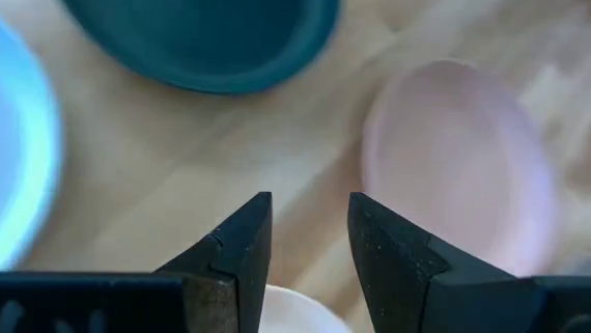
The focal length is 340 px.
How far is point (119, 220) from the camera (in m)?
0.200
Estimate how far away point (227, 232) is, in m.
0.075
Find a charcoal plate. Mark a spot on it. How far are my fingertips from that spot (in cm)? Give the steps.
Where the fingertips would meet: pixel (315, 207), depth: about 11.0 cm
Charcoal plate: pixel (200, 16), depth: about 23.7 cm
Forward = object depth - fingertip depth = 23.7 - 11.0 = 12.7 cm
Right of the fingertips: about -6.9 cm
Down from the fingertips: about -11.3 cm
Distance = sqrt(forward^2 + right^2 + down^2) = sqrt(12.7^2 + (-6.9)^2 + (-11.3)^2) = 18.3 cm
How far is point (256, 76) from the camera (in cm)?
23.4
